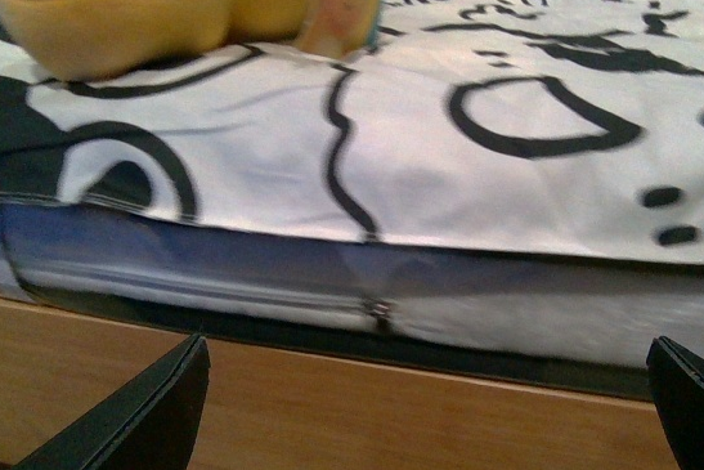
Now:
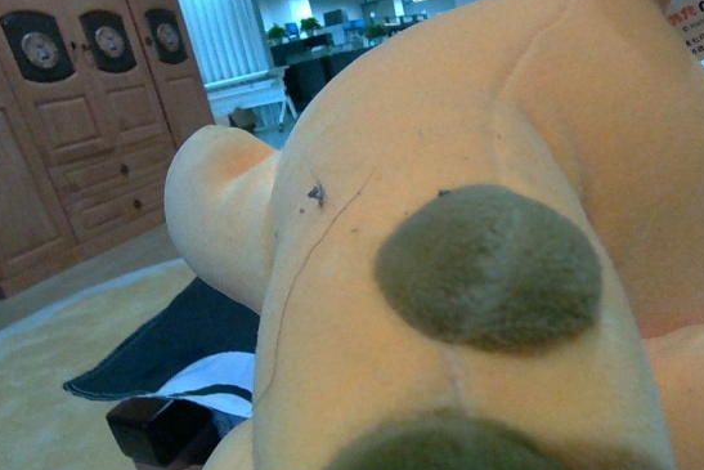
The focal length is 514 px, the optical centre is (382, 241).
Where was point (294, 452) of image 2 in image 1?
moved
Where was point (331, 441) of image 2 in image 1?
moved
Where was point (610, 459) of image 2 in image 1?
moved
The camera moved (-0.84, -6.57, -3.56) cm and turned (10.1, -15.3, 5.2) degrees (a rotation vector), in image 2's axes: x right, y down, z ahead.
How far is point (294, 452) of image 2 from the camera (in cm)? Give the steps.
Same point in image 1: it moved, so can't triangulate
Estimated depth ~ 5.7 cm
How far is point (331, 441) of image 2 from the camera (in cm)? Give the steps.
Same point in image 1: it moved, so can't triangulate
Estimated depth ~ 5.6 cm
